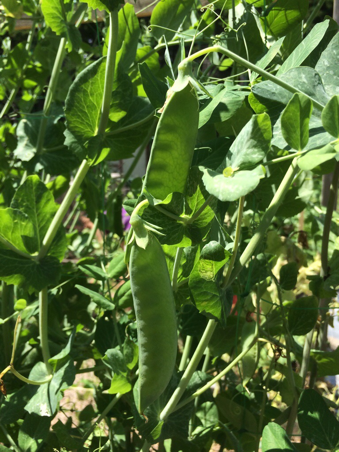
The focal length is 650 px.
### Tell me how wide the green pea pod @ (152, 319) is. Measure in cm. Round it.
2 cm

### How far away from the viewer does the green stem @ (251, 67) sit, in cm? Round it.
27 cm

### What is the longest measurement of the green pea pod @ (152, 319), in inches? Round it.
3 in

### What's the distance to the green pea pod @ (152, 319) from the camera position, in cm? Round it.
29 cm

